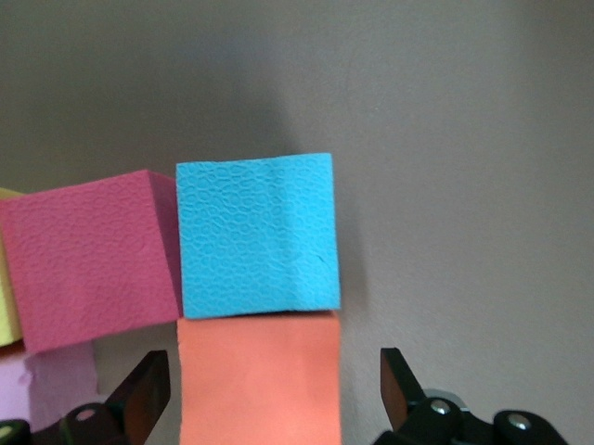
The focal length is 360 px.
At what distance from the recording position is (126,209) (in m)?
0.137

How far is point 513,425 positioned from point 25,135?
0.253 meters

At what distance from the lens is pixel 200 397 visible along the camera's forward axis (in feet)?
0.435

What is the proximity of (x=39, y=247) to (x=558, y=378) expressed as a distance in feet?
0.854

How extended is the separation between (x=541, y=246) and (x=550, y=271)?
0.015 metres

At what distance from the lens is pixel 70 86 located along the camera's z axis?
7.77 inches

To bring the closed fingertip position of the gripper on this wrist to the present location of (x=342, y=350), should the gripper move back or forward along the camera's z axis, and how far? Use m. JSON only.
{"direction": "forward", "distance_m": 0.032}

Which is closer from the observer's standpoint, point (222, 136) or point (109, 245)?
point (109, 245)

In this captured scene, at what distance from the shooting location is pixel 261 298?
13.2cm

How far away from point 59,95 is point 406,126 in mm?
193

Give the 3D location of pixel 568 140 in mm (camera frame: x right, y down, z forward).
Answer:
(151, -47, 199)

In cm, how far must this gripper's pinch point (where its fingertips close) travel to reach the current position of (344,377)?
5.3

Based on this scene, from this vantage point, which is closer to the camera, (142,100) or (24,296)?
(24,296)

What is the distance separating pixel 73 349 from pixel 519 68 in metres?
0.276

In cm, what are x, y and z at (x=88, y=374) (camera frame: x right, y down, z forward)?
(-10.6, 7.6, 17.9)

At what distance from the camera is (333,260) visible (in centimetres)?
13.2

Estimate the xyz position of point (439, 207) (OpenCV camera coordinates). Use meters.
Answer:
(0.077, -0.009, 0.198)

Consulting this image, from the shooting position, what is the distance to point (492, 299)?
197mm

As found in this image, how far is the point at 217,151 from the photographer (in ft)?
0.647

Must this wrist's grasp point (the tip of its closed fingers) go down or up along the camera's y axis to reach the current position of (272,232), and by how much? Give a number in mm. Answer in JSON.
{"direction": "up", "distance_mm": 57}

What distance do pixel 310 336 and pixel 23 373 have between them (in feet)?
0.354

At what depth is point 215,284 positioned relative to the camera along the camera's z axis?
132mm

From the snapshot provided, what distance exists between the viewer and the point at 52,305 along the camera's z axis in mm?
134

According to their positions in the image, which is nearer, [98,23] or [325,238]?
[325,238]

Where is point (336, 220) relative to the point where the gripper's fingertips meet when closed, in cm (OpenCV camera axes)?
(3.1, -6.2, 3.5)
